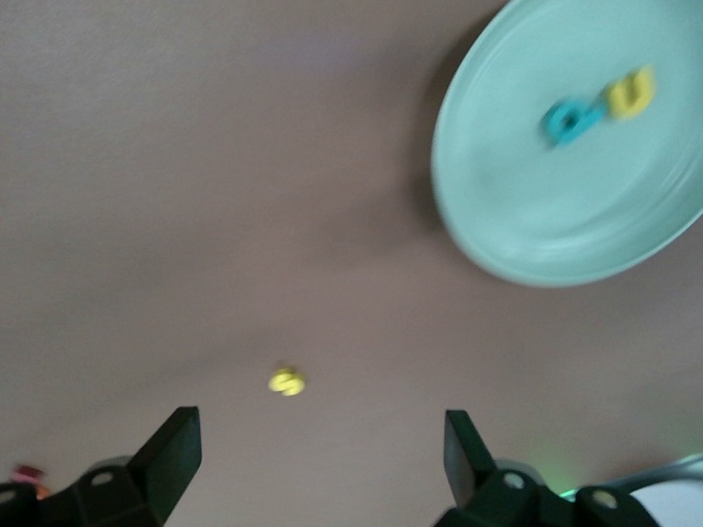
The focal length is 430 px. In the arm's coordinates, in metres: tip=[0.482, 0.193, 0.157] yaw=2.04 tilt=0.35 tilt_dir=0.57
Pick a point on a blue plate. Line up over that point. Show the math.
Blue plate: pixel (543, 213)
Where the gripper would land: (327, 247)
Gap right in the picture ≈ 0.152 m
Gap up in the picture ≈ 0.024 m
Picture right, in the arm's axes = (cos(yaw), sin(yaw)) = (cos(2.04), sin(2.04)) = (-0.452, 0.892)
Picture up, in the arm's axes = (-sin(yaw), cos(yaw)) = (-0.892, -0.452)
Move = gap right * picture right + gap up * picture up = 0.152 * (-0.452, 0.892) + 0.024 * (-0.892, -0.452) = (-0.090, 0.125) m
Goal = tip + move = (0.482, 0.193) + (-0.090, 0.125) = (0.392, 0.318) m
Length of the move = sqrt((-0.090)^2 + 0.125^2) = 0.154 m
Lined up before the move (within 0.02 m)? 0.154 >= 0.02, so no
